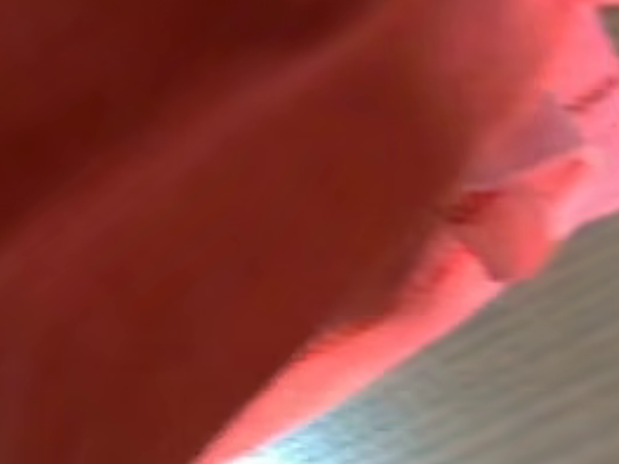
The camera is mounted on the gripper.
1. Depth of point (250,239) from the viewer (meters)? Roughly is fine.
I'd say 0.08 m.
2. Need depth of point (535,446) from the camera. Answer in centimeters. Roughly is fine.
The depth is 15 cm.
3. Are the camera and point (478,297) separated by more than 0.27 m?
nope
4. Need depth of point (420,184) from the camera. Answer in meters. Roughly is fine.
0.08 m or so.
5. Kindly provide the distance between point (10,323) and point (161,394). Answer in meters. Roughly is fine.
Approximately 0.02 m.
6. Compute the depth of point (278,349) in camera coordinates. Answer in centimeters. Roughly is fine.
I'd estimate 8 cm.
